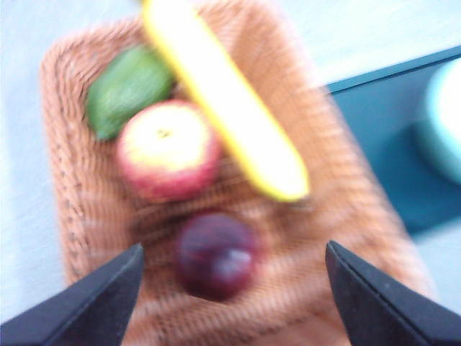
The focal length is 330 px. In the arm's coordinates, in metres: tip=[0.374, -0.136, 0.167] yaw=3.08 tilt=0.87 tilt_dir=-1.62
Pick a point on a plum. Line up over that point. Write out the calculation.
Plum: pixel (216, 256)
Spot straight below the gripper: (240, 291)
Error right in the picture ≈ -0.013 m
Error up in the picture ≈ 0.017 m
Picture right, in the arm's axes = (cos(yaw), sin(yaw)) = (cos(3.08), sin(3.08)) = (-0.998, 0.062)
Picture up, in the arm's axes = (-sin(yaw), cos(yaw)) = (-0.062, -0.998)
Move = error right × picture right + error up × picture up = -0.013 × (-0.998, 0.062) + 0.017 × (-0.062, -0.998) = (0.012, -0.018) m
Goal = tip + move = (0.374, -0.136) + (0.012, -0.018) = (0.386, -0.154) m
Length of the move = √(0.012² + (-0.018)²) = 0.022 m
Lined up already (within 0.02 m)? 0.022 ≥ 0.02, so no
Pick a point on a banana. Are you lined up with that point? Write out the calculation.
Banana: pixel (223, 108)
Spot straight below the gripper: (240, 291)
Error right in the picture ≈ -0.011 m
Error up in the picture ≈ 0.129 m
Picture right, in the arm's axes = (cos(yaw), sin(yaw)) = (cos(3.08), sin(3.08)) = (-0.998, 0.062)
Picture up, in the arm's axes = (-sin(yaw), cos(yaw)) = (-0.062, -0.998)
Move = error right × picture right + error up × picture up = -0.011 × (-0.998, 0.062) + 0.129 × (-0.062, -0.998) = (0.003, -0.129) m
Goal = tip + move = (0.374, -0.136) + (0.003, -0.129) = (0.377, -0.265) m
Length of the move = √(0.003² + (-0.129)²) = 0.129 m
Lined up (within 0.02 m)? 0.129 ≥ 0.02, so no
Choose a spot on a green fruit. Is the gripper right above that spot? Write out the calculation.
Green fruit: pixel (126, 89)
Spot straight below the gripper: (240, 291)
Error right in the picture ≈ -0.083 m
Error up in the picture ≈ 0.140 m
Picture right, in the arm's axes = (cos(yaw), sin(yaw)) = (cos(3.08), sin(3.08)) = (-0.998, 0.062)
Picture up, in the arm's axes = (-sin(yaw), cos(yaw)) = (-0.062, -0.998)
Move = error right × picture right + error up × picture up = -0.083 × (-0.998, 0.062) + 0.140 × (-0.062, -0.998) = (0.074, -0.145) m
Goal = tip + move = (0.374, -0.136) + (0.074, -0.145) = (0.448, -0.281) m
Length of the move = √(0.074² + (-0.145)²) = 0.163 m
Lined up (within 0.02 m)? 0.163 ≥ 0.02, so no
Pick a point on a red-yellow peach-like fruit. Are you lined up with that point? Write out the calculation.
Red-yellow peach-like fruit: pixel (166, 148)
Spot straight below the gripper: (240, 291)
Error right in the picture ≈ -0.045 m
Error up in the picture ≈ 0.082 m
Picture right, in the arm's axes = (cos(yaw), sin(yaw)) = (cos(3.08), sin(3.08)) = (-0.998, 0.062)
Picture up, in the arm's axes = (-sin(yaw), cos(yaw)) = (-0.062, -0.998)
Move = error right × picture right + error up × picture up = -0.045 × (-0.998, 0.062) + 0.082 × (-0.062, -0.998) = (0.040, -0.085) m
Goal = tip + move = (0.374, -0.136) + (0.040, -0.085) = (0.414, -0.221) m
Length of the move = √(0.040² + (-0.085)²) = 0.094 m
Lined up (within 0.02 m)? 0.094 ≥ 0.02, so no
